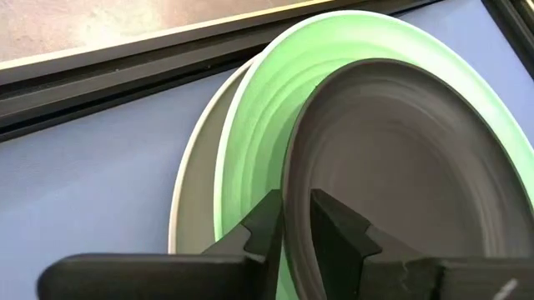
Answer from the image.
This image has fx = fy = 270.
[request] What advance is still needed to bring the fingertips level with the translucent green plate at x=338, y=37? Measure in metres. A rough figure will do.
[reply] about 0.08 metres
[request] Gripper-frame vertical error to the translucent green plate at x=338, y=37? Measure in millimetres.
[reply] 65 millimetres up
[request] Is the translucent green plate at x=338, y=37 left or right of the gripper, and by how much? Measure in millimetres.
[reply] 32 millimetres right
